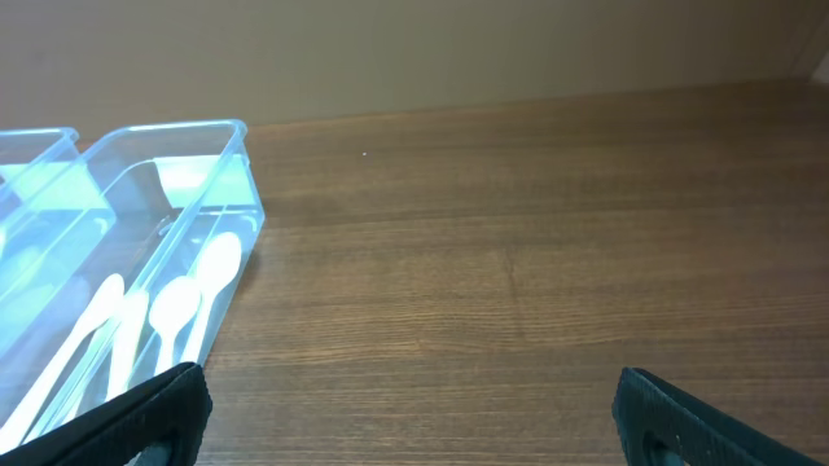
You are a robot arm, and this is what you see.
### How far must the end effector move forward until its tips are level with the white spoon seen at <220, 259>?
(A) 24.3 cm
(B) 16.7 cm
(A)

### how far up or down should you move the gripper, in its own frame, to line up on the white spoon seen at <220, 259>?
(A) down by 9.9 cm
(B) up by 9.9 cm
(A)

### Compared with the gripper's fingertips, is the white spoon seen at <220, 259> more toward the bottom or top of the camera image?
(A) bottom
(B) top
(B)

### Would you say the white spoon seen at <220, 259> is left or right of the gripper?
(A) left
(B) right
(A)

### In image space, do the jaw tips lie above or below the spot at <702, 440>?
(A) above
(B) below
(A)

